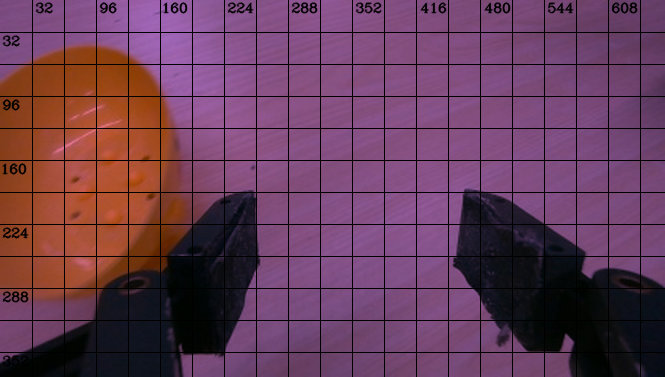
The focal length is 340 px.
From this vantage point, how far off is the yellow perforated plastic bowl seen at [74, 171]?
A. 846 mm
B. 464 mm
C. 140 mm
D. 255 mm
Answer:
C.
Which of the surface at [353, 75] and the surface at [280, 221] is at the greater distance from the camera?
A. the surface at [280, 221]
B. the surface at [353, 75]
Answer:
B.
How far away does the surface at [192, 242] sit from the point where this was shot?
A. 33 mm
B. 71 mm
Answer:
B.
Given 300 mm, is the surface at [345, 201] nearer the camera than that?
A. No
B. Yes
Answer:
B.
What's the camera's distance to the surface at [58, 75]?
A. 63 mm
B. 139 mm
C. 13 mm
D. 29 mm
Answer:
B.
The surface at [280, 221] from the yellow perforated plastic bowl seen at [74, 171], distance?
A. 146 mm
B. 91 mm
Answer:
B.
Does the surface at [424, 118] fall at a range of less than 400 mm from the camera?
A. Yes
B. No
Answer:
A.
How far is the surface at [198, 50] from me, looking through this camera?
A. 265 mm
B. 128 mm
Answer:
A.
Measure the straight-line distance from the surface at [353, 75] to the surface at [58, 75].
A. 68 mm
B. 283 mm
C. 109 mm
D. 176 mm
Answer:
D.
